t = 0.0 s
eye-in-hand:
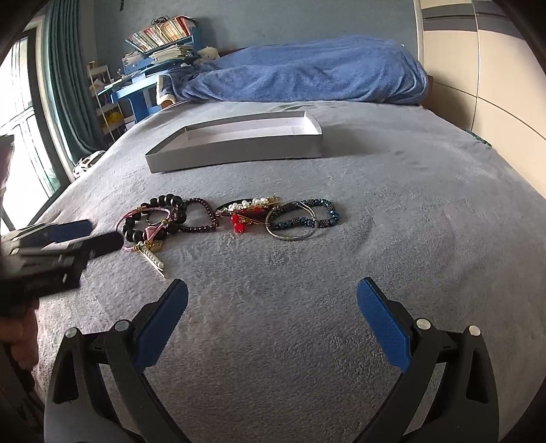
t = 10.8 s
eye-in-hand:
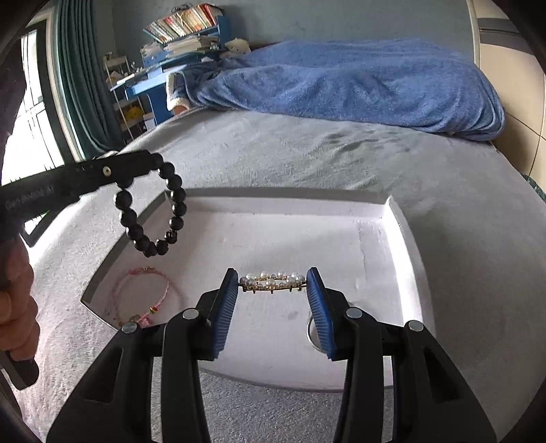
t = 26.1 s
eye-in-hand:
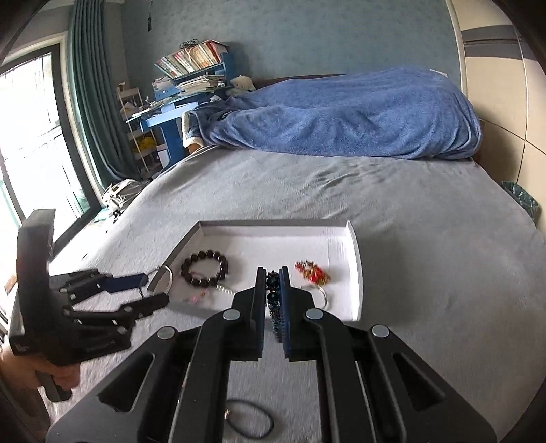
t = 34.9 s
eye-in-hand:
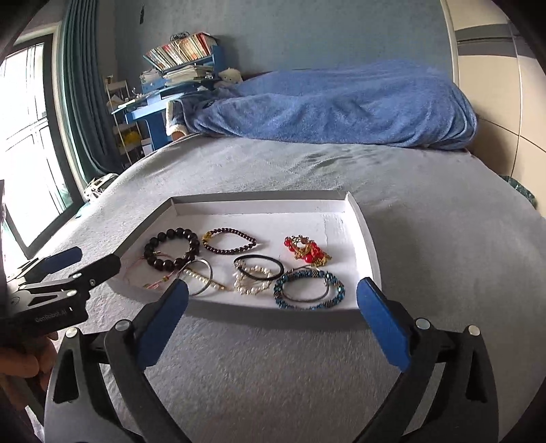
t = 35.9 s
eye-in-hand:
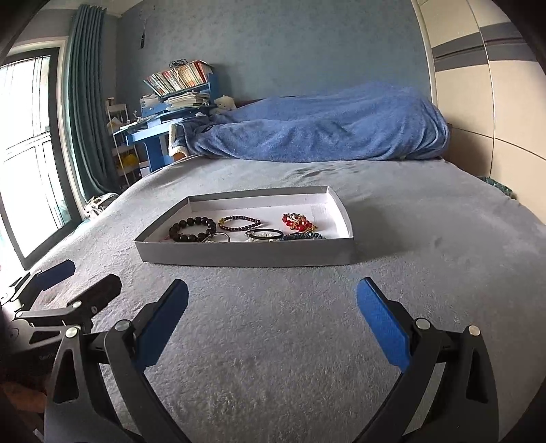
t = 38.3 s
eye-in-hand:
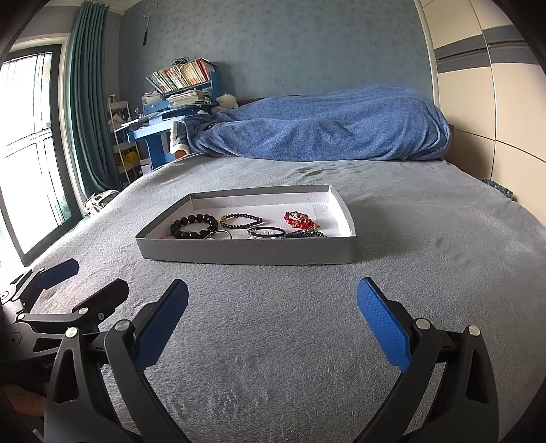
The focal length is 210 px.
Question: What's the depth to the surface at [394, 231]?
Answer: approx. 0.279 m

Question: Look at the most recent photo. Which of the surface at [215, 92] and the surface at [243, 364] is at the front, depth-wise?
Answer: the surface at [243, 364]

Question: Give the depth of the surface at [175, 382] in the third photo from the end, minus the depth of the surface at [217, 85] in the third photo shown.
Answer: -0.987 m

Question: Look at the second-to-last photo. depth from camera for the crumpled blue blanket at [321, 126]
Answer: approx. 0.838 m

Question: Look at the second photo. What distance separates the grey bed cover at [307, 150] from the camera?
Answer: approx. 0.379 m

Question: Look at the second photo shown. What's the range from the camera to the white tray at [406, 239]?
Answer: approx. 0.162 m

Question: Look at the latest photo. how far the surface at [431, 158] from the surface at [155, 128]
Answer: approx. 1.783 m

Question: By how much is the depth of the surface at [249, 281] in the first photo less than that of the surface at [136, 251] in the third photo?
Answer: 0.252 m

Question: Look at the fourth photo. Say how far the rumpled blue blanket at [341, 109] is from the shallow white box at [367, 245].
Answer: approx. 0.685 m

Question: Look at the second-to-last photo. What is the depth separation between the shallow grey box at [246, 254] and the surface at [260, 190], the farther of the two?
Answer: approx. 0.164 m

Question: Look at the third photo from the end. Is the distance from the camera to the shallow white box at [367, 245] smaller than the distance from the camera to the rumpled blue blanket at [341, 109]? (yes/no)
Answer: yes

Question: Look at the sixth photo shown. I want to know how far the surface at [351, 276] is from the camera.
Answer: approx. 0.212 m

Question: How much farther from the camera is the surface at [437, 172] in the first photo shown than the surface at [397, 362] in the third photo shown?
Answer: 0.206 m

